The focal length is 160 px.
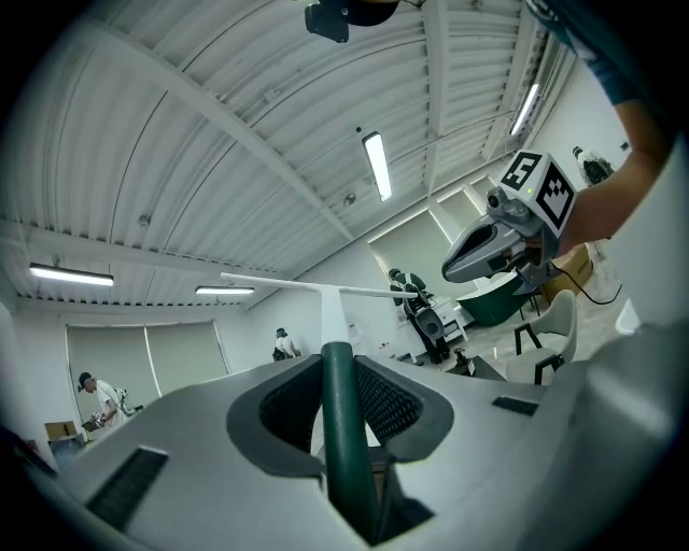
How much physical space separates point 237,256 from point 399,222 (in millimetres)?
3598

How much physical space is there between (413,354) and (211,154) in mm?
3977

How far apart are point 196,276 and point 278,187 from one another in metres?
2.329

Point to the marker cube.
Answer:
(538, 184)

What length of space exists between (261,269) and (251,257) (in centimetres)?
62.0

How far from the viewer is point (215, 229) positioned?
73.49 inches

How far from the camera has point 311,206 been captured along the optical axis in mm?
2441

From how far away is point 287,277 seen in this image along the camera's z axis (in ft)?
13.774

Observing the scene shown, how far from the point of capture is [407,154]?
189.5 cm

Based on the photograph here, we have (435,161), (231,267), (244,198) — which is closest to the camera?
(244,198)

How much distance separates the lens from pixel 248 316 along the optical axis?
485.4 cm

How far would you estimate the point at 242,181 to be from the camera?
1.498m

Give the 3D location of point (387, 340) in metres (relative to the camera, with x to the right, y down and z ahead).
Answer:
(0.928, 1.458, 3.349)

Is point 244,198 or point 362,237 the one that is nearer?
point 244,198

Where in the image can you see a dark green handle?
[338,431]

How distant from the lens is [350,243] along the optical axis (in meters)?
3.980

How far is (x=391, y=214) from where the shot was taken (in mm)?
3477

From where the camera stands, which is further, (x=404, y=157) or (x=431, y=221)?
(x=431, y=221)

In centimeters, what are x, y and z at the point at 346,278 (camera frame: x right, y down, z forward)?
(3.6, 9.6, 388.9)
